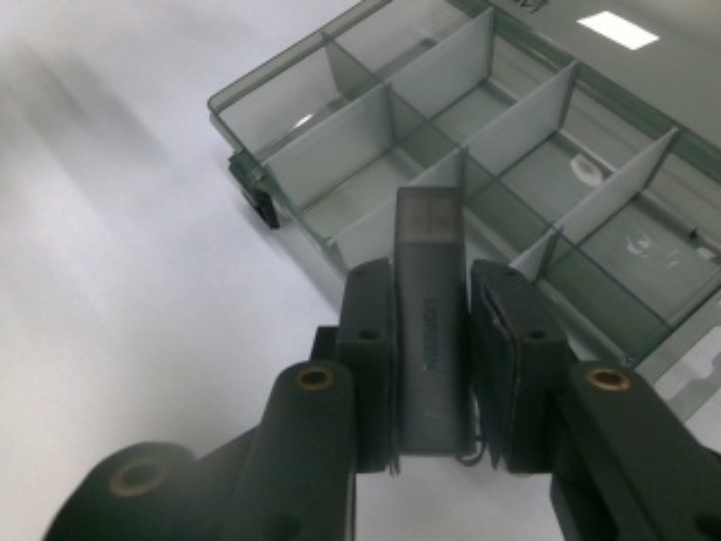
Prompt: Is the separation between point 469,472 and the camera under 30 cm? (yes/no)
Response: Yes.

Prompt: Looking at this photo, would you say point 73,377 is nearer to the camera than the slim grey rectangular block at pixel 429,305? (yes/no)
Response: No.

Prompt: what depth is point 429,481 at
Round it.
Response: Roughly 18 cm.

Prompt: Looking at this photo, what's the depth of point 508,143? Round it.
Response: Roughly 21 cm.

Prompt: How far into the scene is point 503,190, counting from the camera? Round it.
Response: Roughly 18 cm.

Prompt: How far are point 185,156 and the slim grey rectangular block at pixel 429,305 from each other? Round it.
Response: Roughly 21 cm.

